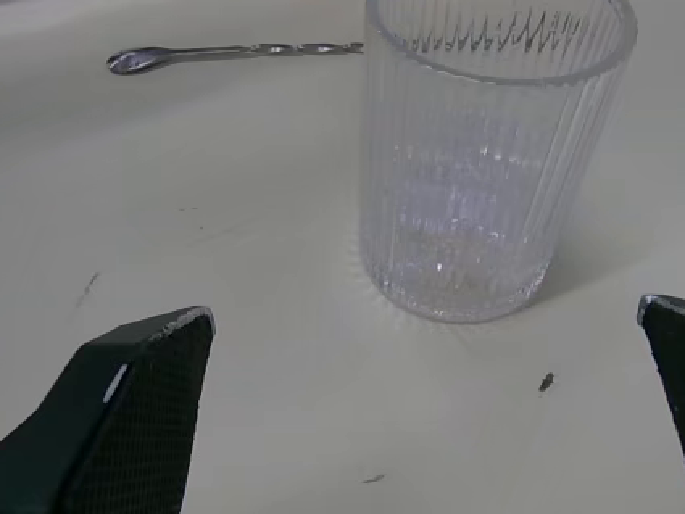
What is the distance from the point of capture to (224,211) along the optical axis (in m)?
0.243

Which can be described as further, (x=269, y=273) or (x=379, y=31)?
(x=269, y=273)

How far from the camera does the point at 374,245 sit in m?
0.205

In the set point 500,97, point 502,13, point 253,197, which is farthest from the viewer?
point 253,197

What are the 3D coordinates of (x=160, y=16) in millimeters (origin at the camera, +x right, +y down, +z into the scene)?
(-92, -122, 329)

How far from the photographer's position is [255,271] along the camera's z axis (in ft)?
0.742

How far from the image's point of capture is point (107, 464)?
6.5cm

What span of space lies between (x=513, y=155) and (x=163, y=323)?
0.103m

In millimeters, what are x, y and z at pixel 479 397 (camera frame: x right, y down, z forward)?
(43, 43, 195)

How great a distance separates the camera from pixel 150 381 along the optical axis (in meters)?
0.076

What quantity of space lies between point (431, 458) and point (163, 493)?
0.116m

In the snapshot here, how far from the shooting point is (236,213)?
24.3 centimetres

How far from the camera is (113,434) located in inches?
2.61

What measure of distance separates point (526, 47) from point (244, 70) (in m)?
0.154

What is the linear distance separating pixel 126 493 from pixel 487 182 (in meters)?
0.123

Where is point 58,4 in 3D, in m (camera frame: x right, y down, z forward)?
(-0.146, -0.131, 0.335)

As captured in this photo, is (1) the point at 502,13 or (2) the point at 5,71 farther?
(2) the point at 5,71

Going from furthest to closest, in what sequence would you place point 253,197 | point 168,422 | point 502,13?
1. point 253,197
2. point 502,13
3. point 168,422

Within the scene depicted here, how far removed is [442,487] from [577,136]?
0.102 m

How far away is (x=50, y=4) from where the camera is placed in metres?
0.335

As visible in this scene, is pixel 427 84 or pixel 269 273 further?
pixel 269 273

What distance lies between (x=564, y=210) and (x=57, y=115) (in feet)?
0.705

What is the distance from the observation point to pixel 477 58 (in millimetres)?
197
